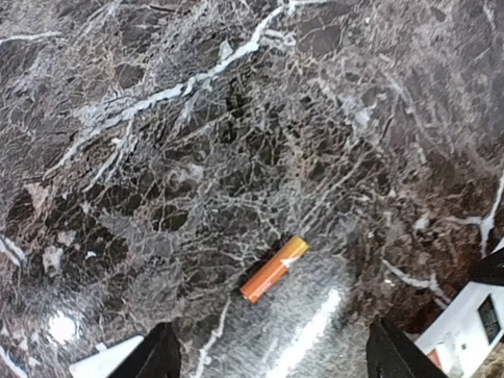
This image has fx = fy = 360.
Prompt: How far must you still advance to be level with the battery? (Unit: centimeters) Roughly is fine.
Response: 8

